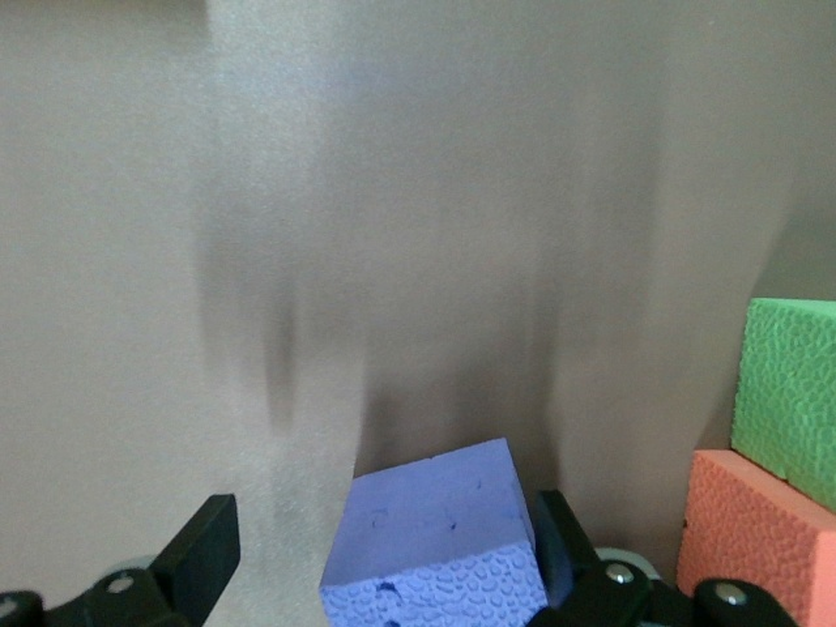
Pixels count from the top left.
<question>On the image's horizontal axis, does the orange block at (x=753, y=529) fall left or right of the purple block at (x=434, y=547)?</question>
<answer>Right</answer>
<question>relative to the green block at (x=785, y=405), is the orange block at (x=753, y=529) down or up in the photo</question>
<answer>Down</answer>
<question>Which direction on screen, down or up, brings the purple block at (x=434, y=547) to the green block at (x=785, y=405)?</question>
<answer>Up</answer>
<question>Taking the green block at (x=785, y=405) as the fixed target, in which direction, right or left, must the purple block at (x=434, y=547) travel within the frame?</question>
<answer>Right</answer>
